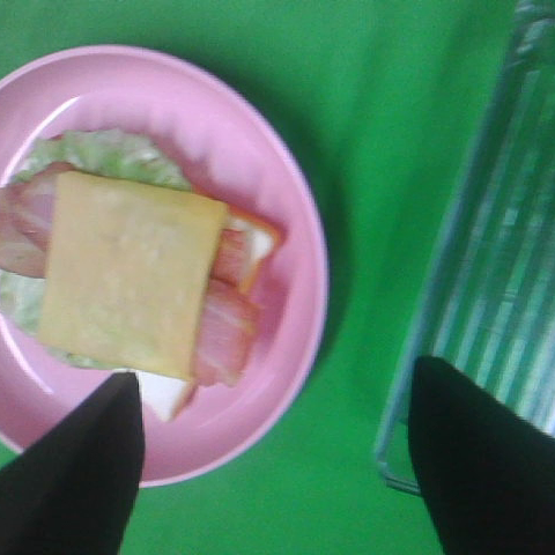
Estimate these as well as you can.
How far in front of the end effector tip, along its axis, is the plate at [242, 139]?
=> 172 mm
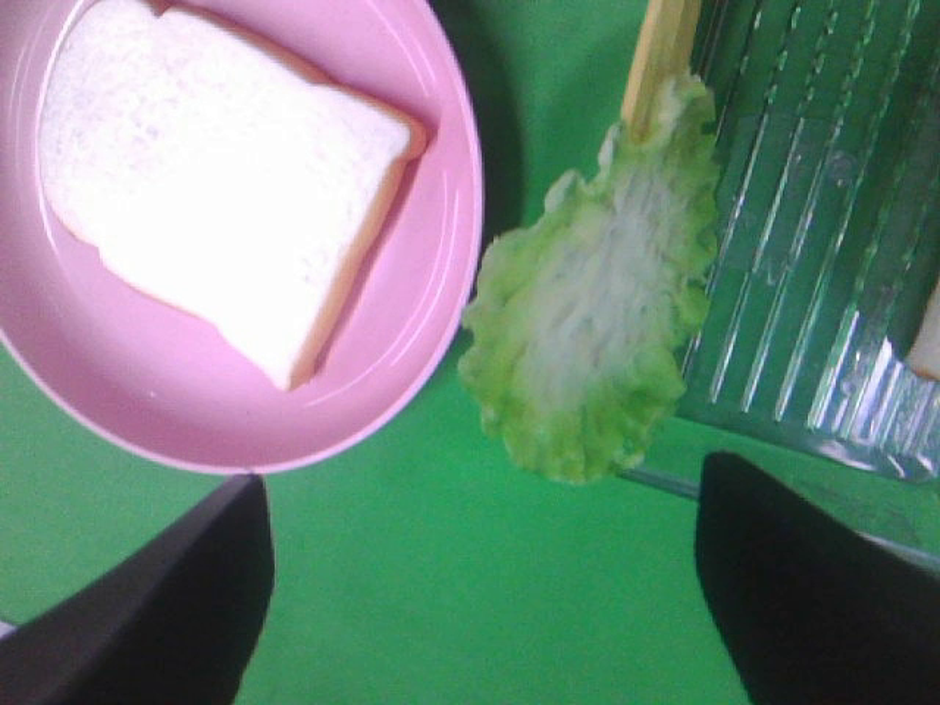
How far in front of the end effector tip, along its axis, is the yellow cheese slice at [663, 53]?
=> 95 mm
